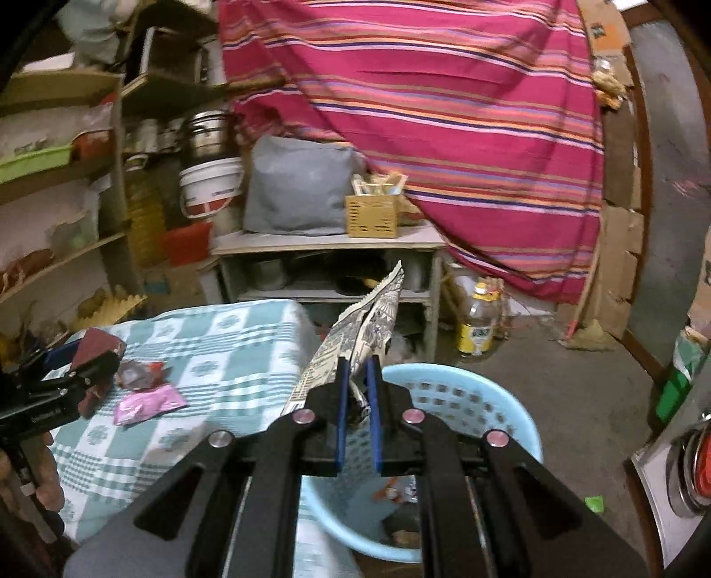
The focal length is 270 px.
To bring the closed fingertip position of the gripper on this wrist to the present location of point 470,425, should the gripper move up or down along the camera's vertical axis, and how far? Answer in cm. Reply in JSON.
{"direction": "down", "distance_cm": 14.7}

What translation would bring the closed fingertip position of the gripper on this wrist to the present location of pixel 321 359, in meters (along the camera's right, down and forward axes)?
(-0.019, -0.002, 0.009)

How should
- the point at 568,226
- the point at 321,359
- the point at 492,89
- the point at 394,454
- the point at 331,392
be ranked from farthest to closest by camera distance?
the point at 568,226, the point at 492,89, the point at 321,359, the point at 331,392, the point at 394,454

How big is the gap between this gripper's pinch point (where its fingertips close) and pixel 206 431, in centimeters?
27.0

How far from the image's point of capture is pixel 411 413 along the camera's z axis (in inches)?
3.03

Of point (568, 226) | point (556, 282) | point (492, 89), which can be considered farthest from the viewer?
point (556, 282)

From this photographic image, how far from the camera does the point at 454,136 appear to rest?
0.937m

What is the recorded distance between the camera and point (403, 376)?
1.131 ft

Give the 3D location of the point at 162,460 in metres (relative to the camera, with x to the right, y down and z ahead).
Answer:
(-0.231, 0.200, 0.216)

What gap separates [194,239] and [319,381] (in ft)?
3.148

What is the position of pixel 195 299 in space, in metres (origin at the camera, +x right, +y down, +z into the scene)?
(-0.543, 0.023, 0.806)

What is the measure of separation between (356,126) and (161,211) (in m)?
0.926

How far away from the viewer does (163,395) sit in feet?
0.982

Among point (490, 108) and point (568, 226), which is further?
point (568, 226)

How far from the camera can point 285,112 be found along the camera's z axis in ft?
3.167

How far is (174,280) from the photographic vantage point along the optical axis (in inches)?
31.99

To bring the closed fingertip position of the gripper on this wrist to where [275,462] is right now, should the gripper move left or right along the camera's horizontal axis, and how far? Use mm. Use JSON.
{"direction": "left", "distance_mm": 21}

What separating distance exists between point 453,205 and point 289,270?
0.713 m

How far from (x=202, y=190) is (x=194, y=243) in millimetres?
261

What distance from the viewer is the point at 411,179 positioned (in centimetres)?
102.7

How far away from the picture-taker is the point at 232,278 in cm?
94.3

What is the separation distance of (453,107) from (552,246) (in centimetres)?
78.4

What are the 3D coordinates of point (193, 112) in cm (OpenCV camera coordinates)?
(-86.0, -94.9, 101.9)

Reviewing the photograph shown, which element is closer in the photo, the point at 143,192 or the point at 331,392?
the point at 331,392

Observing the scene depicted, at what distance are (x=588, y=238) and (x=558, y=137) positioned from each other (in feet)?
1.799

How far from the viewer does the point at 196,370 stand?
1.258 ft

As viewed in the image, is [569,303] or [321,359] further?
[569,303]
